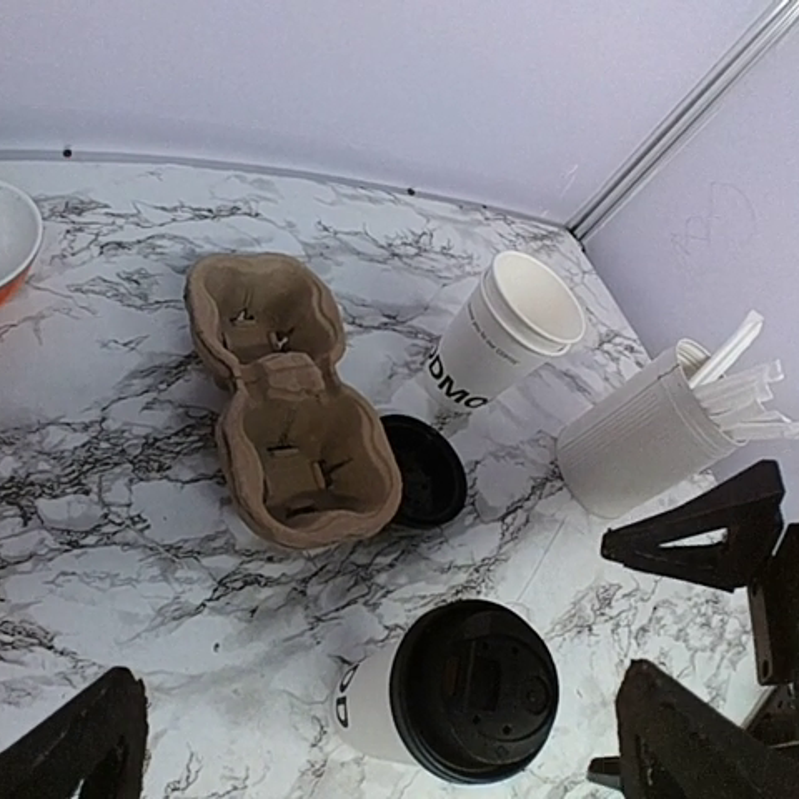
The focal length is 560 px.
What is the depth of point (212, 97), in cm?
47.1
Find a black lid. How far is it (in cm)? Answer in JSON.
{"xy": [473, 678], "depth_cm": 22.1}
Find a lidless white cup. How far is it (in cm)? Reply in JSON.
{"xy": [521, 317], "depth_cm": 37.4}
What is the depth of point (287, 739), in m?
0.280
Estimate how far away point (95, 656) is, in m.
0.257
